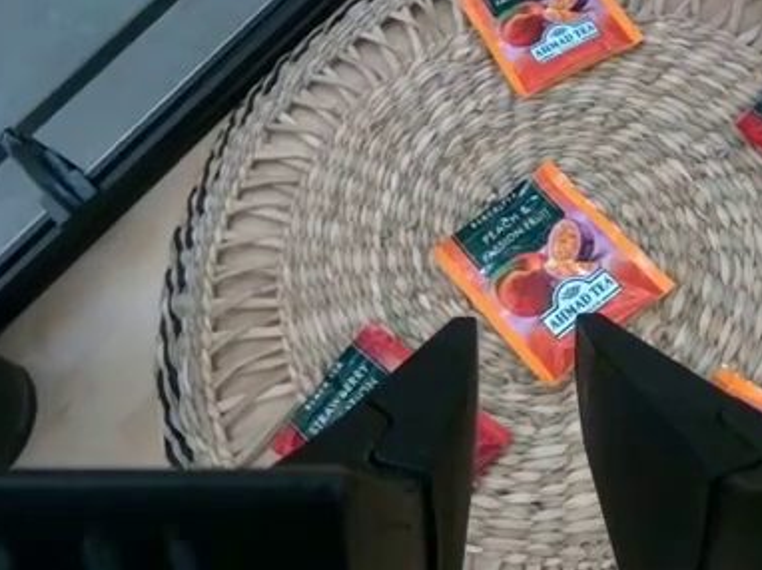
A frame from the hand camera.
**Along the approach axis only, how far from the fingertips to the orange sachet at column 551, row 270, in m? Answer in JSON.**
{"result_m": 0.141}

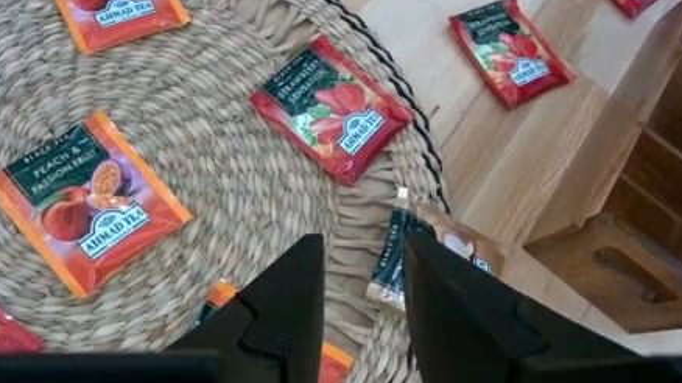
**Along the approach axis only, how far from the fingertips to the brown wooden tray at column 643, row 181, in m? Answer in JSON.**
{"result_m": 0.191}

